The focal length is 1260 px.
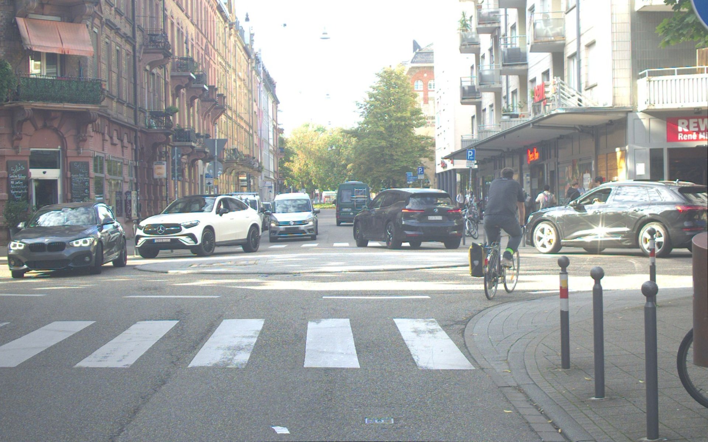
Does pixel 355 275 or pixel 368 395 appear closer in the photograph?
pixel 368 395

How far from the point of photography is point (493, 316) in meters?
15.4

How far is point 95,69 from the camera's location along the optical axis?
4181cm

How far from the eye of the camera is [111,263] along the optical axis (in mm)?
24599

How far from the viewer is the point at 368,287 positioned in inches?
777

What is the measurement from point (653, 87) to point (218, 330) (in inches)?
905

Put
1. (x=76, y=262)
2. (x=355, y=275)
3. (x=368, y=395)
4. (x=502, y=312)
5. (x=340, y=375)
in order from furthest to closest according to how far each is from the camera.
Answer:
(x=76, y=262) > (x=355, y=275) > (x=502, y=312) > (x=340, y=375) > (x=368, y=395)

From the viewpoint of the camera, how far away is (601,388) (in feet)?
31.8

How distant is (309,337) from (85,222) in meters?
13.6

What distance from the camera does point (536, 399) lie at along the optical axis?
9.43m

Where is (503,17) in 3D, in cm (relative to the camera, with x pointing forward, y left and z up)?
(5769, -692, 901)

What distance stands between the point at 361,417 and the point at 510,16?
165 ft

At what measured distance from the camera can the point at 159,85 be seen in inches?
2208

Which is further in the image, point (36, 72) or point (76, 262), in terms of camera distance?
point (36, 72)

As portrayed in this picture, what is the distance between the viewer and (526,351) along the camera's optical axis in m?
12.1

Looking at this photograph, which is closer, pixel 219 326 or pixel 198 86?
pixel 219 326

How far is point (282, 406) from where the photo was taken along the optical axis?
9.12m

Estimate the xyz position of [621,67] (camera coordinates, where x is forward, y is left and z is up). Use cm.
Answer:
(3508, -749, 412)

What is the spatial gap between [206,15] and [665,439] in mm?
70762

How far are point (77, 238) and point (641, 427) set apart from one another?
17.6m

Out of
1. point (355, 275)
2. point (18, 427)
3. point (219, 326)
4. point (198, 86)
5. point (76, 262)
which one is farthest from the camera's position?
point (198, 86)

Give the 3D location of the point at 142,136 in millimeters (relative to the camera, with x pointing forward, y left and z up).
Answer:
(51161, 8460, 3210)

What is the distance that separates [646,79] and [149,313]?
872 inches
